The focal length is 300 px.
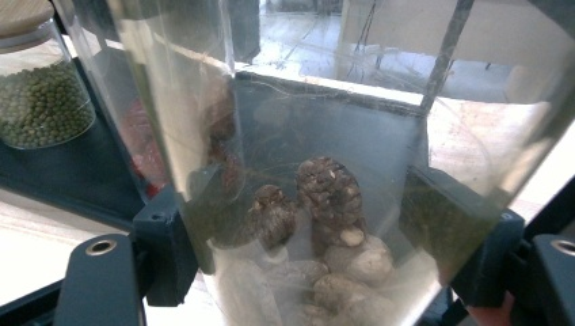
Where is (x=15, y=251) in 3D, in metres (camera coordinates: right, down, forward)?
(-0.151, 0.050, 0.163)

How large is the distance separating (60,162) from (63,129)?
28mm

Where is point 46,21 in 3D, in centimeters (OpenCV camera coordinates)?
(-15.4, -9.1, 18.8)

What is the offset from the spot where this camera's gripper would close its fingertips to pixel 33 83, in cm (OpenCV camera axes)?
(-17.9, -6.0, 8.4)

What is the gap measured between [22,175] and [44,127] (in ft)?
0.125

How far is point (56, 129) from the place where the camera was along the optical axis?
0.216m

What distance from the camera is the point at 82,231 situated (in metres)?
0.174

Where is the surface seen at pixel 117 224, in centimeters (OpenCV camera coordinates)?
(-10.0, 3.7, 17.3)

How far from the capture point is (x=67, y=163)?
20.7 centimetres

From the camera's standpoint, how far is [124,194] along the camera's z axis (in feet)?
0.611

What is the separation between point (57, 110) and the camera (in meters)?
0.212

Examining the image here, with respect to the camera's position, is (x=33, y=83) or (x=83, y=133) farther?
(x=83, y=133)

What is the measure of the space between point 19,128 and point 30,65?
4.6 cm

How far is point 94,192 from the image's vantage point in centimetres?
18.7

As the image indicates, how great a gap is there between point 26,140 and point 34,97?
0.036m

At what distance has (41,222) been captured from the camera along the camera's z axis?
0.587 ft

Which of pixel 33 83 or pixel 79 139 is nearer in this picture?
pixel 33 83

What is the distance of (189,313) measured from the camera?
0.134 m

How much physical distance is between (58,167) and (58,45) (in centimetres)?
8.5

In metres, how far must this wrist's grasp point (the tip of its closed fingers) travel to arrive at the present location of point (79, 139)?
0.206

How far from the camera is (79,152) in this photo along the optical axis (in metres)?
0.216

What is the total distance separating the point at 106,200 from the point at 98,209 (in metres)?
0.010
